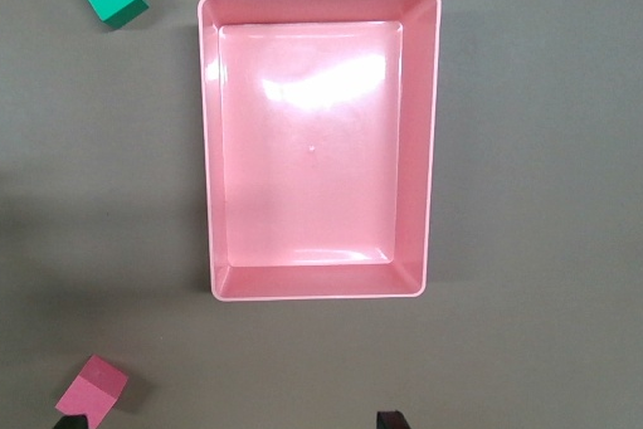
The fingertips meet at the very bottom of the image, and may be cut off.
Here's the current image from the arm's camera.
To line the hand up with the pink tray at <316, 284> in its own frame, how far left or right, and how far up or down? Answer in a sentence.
To line the gripper up with the pink tray at <316, 284> in its own frame, it should move 75 millimeters right and 39 millimeters down.
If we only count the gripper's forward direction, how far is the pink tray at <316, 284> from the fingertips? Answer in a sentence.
Only counting the approach direction, the pink tray at <316, 284> is forward of the fingertip plane by 414 millimeters.
